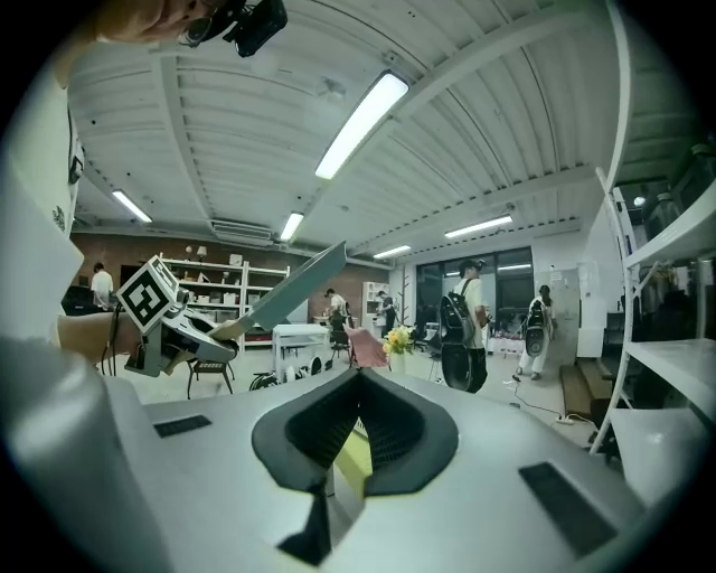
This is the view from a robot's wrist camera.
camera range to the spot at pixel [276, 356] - 209.0 cm
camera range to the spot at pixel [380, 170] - 190.7 cm
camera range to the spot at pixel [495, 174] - 160.1 cm
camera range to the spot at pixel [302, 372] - 175.3 cm
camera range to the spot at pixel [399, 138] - 138.9 cm
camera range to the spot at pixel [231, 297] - 309.5 cm
